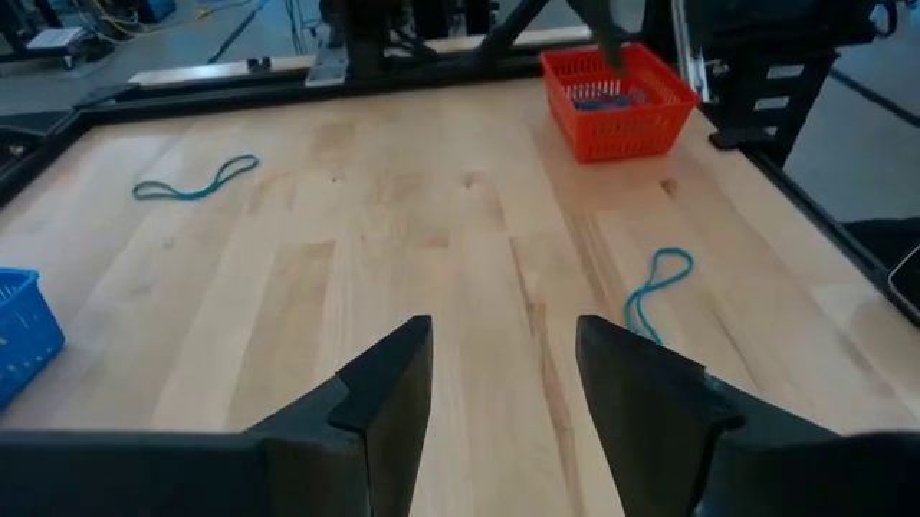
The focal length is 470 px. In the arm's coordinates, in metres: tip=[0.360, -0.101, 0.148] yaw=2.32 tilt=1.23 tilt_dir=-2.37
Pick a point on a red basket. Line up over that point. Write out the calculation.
Red basket: at (611, 131)
Going straight down, the gripper lands: below the image
Offset right in the image ~ 0.114 m
Offset up in the image ~ 0.315 m
Image right, in the arm's axes = (cos(yaw), sin(yaw)) = (cos(2.32), sin(2.32)) = (-0.681, 0.732)
Image up, in the arm's axes = (-sin(yaw), cos(yaw)) = (-0.732, -0.681)
Move = offset right * image right + offset up * image up = 0.114 * (-0.681, 0.732) + 0.315 * (-0.732, -0.681) = (-0.308, -0.131) m
Target = tip + move = (0.360, -0.101) + (-0.308, -0.131) = (0.052, -0.232) m
Length of the move = sqrt((-0.308)**2 + (-0.131)**2) = 0.335 m
Lined up to begin with (within 0.02 m)? 0.335 >= 0.02, so no
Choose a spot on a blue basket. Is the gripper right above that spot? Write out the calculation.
Blue basket: at (30, 329)
Going straight down, the gripper lands: below the image
Offset right in the image ~ -0.292 m
Offset up in the image ~ 0.127 m
Image right, in the arm's axes = (cos(yaw), sin(yaw)) = (cos(2.32), sin(2.32)) = (-0.681, 0.732)
Image up, in the arm's axes = (-sin(yaw), cos(yaw)) = (-0.732, -0.681)
Move = offset right * image right + offset up * image up = -0.292 * (-0.681, 0.732) + 0.127 * (-0.732, -0.681) = (0.106, -0.300) m
Target = tip + move = (0.360, -0.101) + (0.106, -0.300) = (0.466, -0.401) m
Length of the move = sqrt(0.106**2 + (-0.300)**2) = 0.318 m
Lined up (within 0.02 m)? 0.318 >= 0.02, so no
